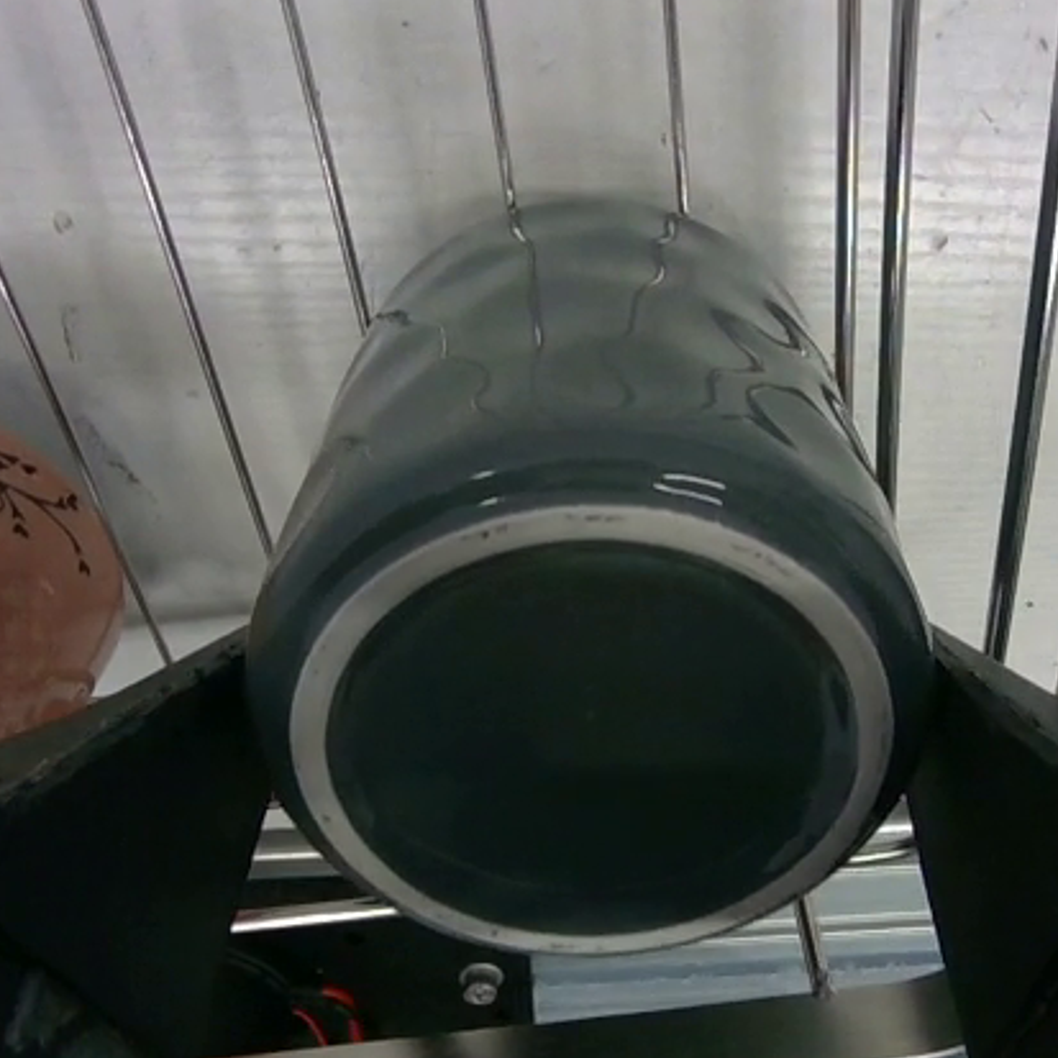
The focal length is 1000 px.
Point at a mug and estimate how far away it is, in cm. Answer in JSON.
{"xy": [587, 677], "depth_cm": 10.5}
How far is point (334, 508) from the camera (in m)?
0.10
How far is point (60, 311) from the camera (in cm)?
20.2
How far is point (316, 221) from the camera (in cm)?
19.6
